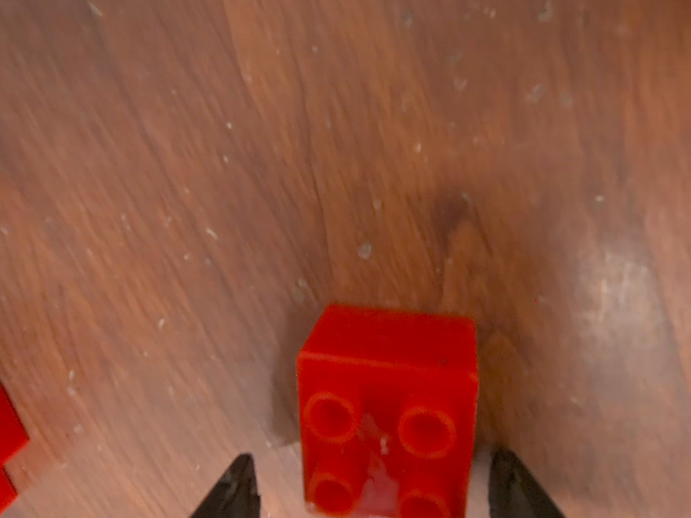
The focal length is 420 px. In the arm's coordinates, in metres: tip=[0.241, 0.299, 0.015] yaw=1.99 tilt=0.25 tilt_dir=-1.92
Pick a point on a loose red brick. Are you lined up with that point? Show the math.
Loose red brick: at (386, 417)
Going straight down, the gripper lands at: (380, 479)
Offset right in the picture ~ 0.003 m
Offset up in the picture ~ 0.023 m
Picture right, in the arm's axes = (cos(yaw), sin(yaw)) = (cos(1.99), sin(1.99)) = (-0.407, 0.913)
Picture up, in the arm's axes = (-sin(yaw), cos(yaw)) = (-0.913, -0.407)
Move = offset right * picture right + offset up * picture up = 0.003 * (-0.407, 0.913) + 0.023 * (-0.913, -0.407) = (-0.022, -0.007) m
Goal = tip + move = (0.241, 0.299) + (-0.022, -0.007) = (0.219, 0.292) m
Distance to move = sqrt((-0.022)**2 + (-0.007)**2) = 0.023 m
Lined up (within 0.02 m)? 0.023 >= 0.02, so no
